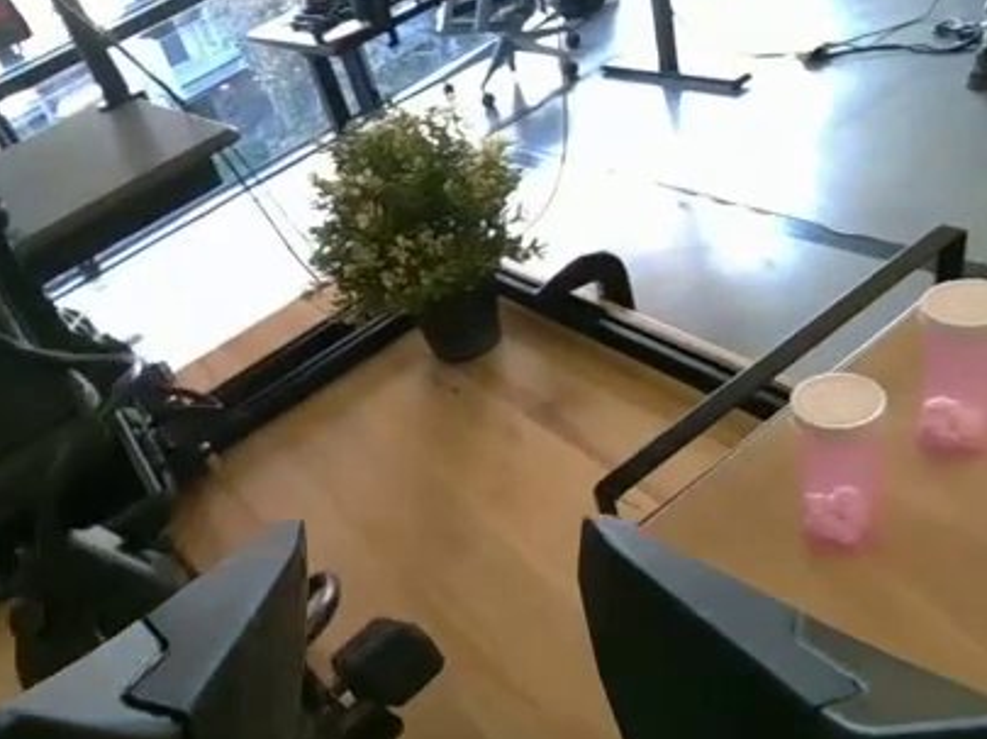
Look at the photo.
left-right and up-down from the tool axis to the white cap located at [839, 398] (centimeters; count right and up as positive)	(13.3, -2.7)
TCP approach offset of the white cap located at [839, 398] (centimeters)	13.8
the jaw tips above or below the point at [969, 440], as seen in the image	below
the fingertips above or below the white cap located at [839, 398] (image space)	below
